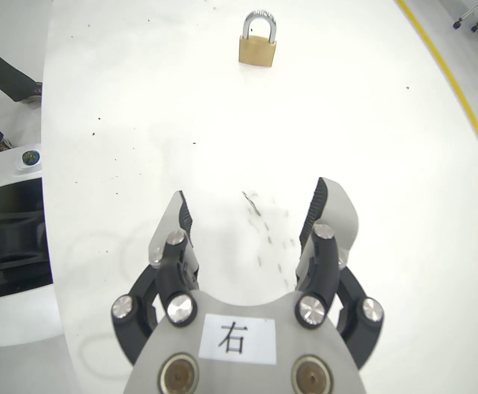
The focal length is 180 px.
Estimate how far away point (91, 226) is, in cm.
18.0
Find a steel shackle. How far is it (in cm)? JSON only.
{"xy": [256, 14], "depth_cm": 17.9}
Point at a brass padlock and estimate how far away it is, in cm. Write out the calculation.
Pixel: (256, 51)
Endpoints: (241, 35), (274, 39)
Span in the image = √((274 - 241)² + (39 - 35)²) = 33 px
Actual span ≈ 3.9 cm
Distance = focal length × actual span / span in the image = 180 × 3.9 / 33 = 21.3 cm
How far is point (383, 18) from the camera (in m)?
0.269
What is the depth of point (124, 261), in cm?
17.4
